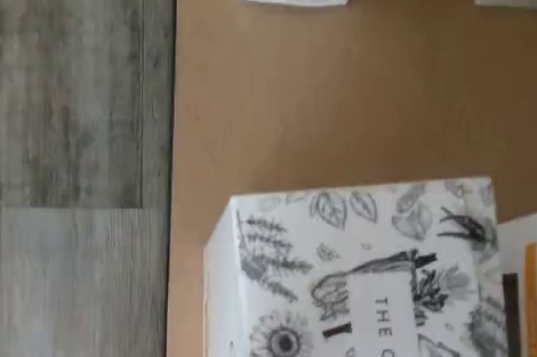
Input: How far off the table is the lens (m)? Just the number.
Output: 0.343
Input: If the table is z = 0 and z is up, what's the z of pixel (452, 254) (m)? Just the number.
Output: 0.187
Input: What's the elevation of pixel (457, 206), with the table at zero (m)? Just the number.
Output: 0.186
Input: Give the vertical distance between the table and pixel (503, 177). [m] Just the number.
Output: 0.000
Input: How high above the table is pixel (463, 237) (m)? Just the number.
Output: 0.187
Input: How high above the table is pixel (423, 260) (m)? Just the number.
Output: 0.187
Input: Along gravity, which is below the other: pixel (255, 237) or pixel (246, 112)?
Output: pixel (246, 112)
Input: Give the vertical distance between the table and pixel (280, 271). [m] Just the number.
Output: 0.185
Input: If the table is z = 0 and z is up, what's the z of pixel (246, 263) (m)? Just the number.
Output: 0.183
